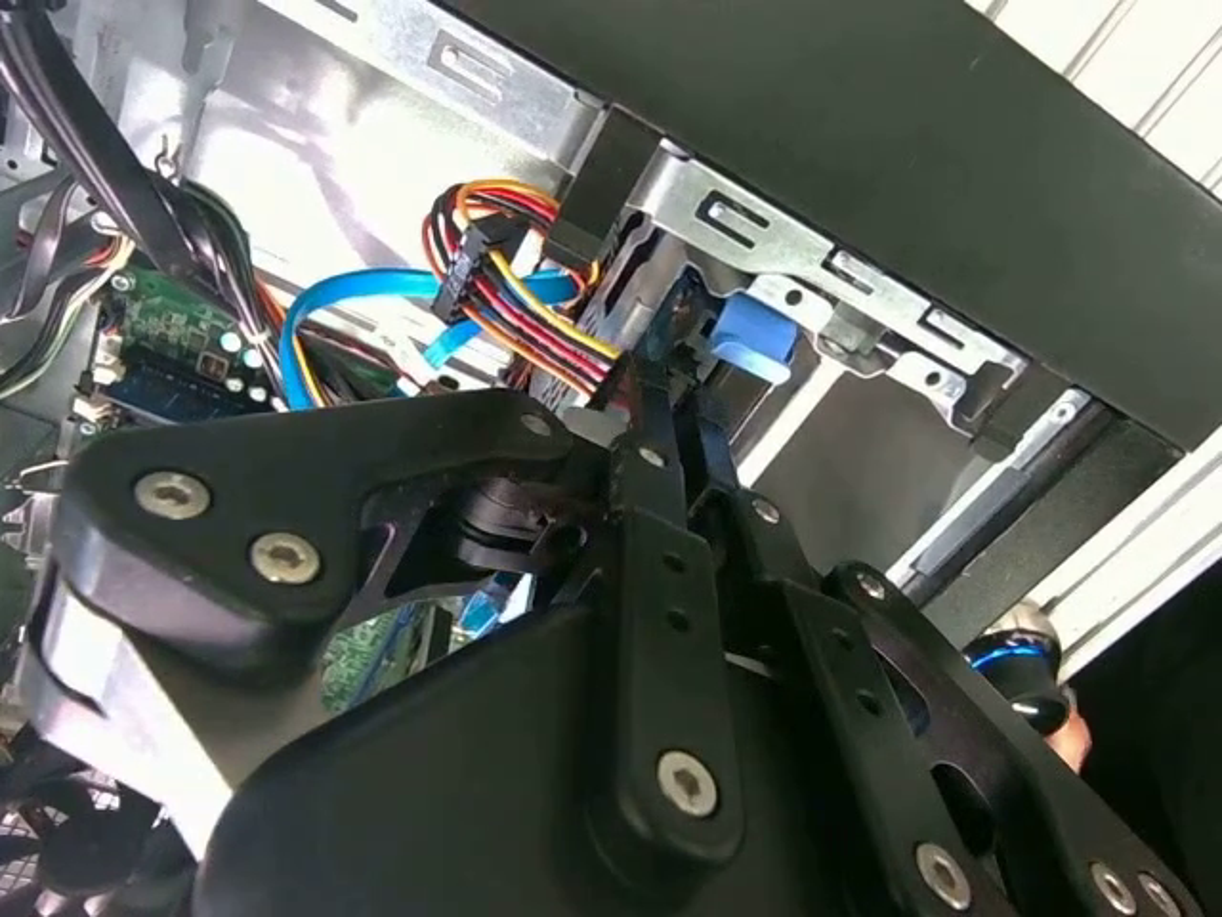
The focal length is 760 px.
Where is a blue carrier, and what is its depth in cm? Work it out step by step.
Position in the image: (755, 335)
Endpoints: (716, 318), (792, 354)
Span in pixels = sqrt((792 - 716)^2 + (354 - 318)^2) = 84 px
Physical span: about 1.6 cm
Depth = focal length * physical span / span in pixels = 760 * 1.6 / 84 = 14.5 cm
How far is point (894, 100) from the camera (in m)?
0.110
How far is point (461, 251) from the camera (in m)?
0.148
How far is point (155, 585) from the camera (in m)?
0.063
